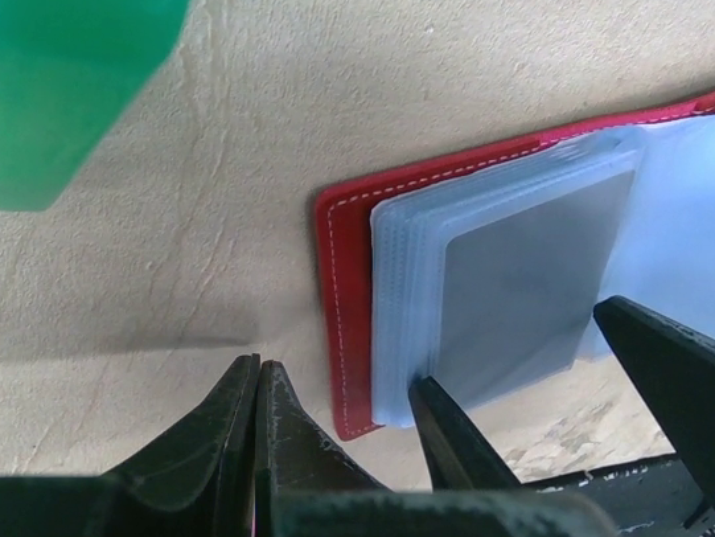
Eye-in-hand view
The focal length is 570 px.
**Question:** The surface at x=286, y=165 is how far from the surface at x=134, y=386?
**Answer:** Approx. 74 millimeters.

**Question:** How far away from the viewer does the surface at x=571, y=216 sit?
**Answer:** Approx. 157 millimeters.

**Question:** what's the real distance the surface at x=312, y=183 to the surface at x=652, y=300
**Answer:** Approx. 134 millimeters.

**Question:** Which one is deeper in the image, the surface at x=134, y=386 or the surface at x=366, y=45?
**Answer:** The surface at x=134, y=386.

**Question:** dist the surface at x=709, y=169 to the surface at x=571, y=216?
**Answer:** Approx. 48 millimeters.

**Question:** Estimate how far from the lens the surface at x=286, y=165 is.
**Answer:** Approx. 128 millimeters.

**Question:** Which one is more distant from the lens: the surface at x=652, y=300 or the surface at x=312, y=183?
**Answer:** The surface at x=652, y=300.

